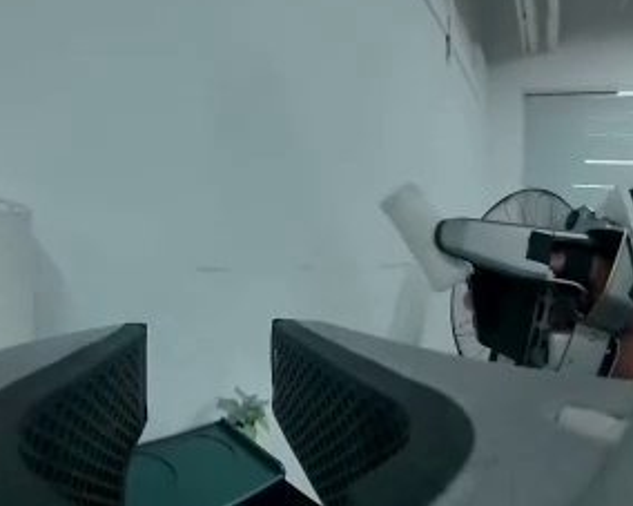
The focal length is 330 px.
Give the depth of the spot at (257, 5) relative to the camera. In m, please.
About 0.517 metres

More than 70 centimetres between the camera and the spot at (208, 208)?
No

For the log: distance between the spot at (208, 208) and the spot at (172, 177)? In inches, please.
About 3.4 inches

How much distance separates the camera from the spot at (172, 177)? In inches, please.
About 18.1 inches

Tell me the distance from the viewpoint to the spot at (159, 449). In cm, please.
About 44.0 centimetres

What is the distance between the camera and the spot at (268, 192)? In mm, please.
About 641 millimetres

